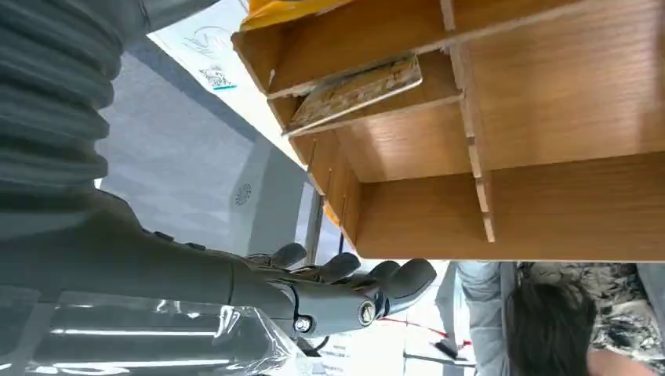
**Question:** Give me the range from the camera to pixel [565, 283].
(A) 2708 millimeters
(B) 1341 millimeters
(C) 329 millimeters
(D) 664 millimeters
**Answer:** (D)

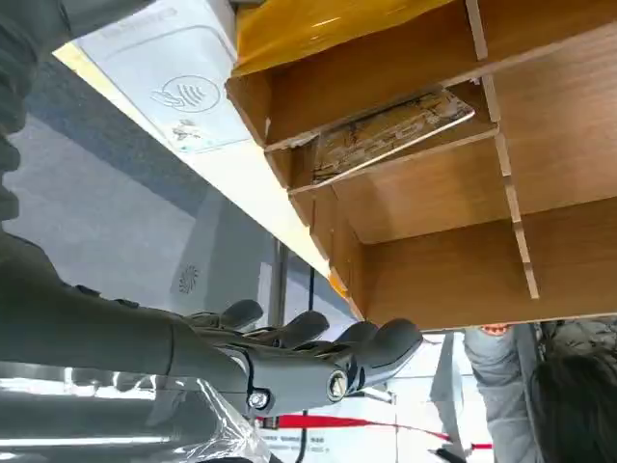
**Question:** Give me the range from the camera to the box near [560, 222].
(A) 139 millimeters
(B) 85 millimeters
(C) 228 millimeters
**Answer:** (C)

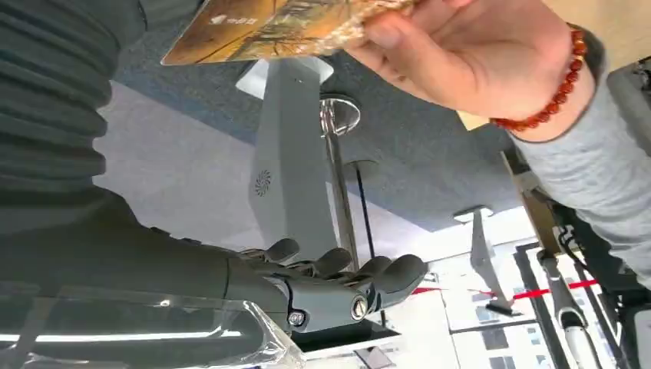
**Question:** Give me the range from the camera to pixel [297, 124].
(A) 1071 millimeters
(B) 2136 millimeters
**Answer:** (A)

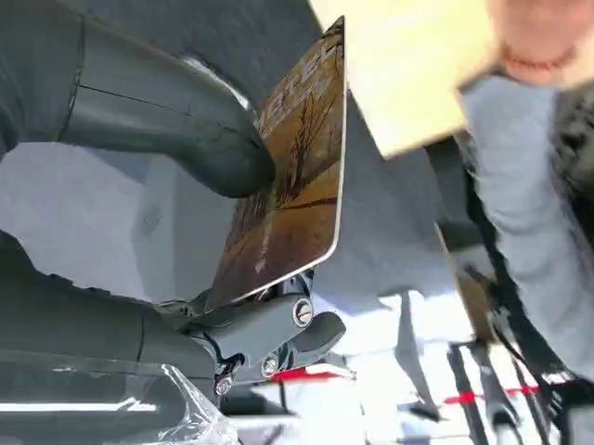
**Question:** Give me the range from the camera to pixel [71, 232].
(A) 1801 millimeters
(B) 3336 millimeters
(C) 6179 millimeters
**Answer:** (A)

